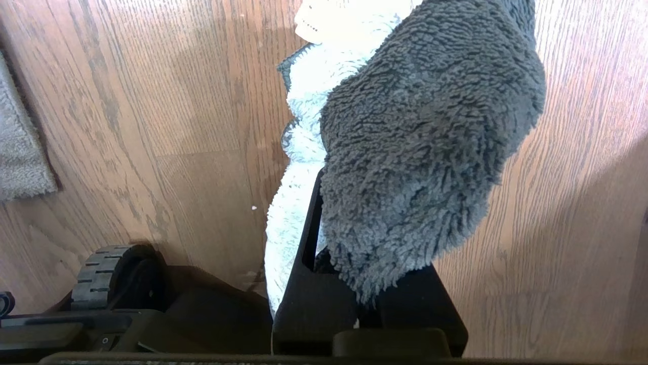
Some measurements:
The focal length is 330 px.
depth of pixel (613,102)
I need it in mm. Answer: 454 millimeters
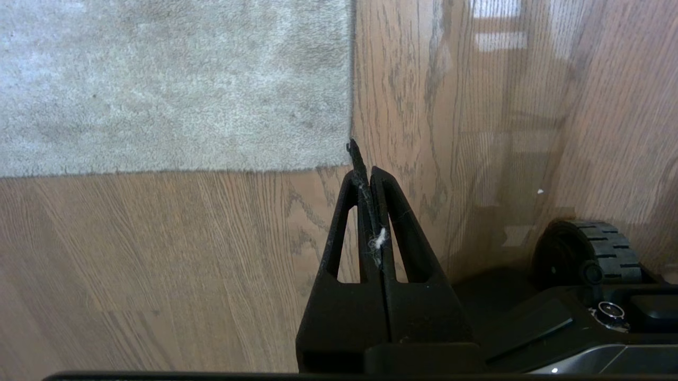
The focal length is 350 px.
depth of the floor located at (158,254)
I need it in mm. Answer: 582 millimeters
